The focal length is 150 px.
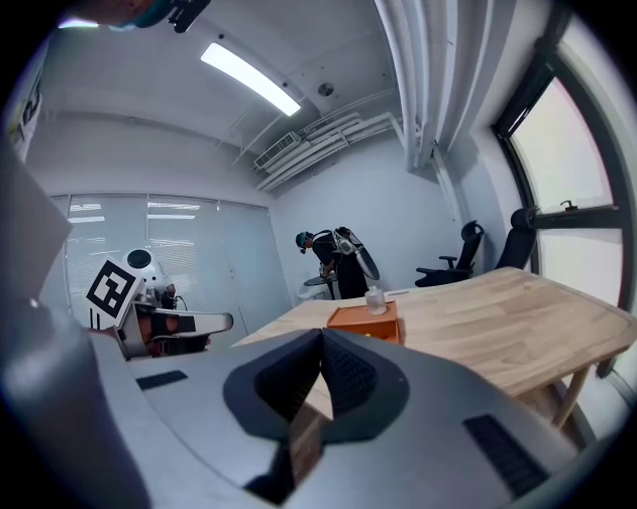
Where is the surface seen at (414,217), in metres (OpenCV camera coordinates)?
(1.391, -0.542, 1.960)

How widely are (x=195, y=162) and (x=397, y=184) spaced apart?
10.656ft

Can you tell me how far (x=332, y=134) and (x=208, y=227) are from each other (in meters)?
2.38

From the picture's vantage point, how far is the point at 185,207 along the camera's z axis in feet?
5.73

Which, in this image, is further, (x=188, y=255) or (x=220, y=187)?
(x=220, y=187)

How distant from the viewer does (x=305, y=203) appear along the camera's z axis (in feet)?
9.28

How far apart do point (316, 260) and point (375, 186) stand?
161.4 cm

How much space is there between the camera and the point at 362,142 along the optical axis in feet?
7.27

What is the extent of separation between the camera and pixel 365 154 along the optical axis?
87.20 inches

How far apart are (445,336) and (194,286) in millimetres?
2486

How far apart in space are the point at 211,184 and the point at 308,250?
205.9 cm

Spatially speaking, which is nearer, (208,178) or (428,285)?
(428,285)

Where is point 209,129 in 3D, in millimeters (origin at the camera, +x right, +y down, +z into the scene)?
(-1737, -1983, 1697)

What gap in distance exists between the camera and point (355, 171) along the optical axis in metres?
2.33

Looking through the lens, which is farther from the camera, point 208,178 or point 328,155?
point 328,155

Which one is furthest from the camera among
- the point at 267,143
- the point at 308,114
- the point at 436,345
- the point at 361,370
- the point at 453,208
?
the point at 267,143

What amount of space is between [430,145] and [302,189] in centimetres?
224.7

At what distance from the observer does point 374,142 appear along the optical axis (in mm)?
2123

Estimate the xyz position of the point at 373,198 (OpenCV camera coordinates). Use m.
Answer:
(0.856, -0.891, 2.235)

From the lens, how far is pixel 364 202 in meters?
2.30

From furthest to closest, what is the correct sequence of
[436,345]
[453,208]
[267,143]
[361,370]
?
1. [267,143]
2. [453,208]
3. [436,345]
4. [361,370]

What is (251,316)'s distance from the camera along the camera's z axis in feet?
7.59

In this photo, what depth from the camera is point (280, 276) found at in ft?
9.84
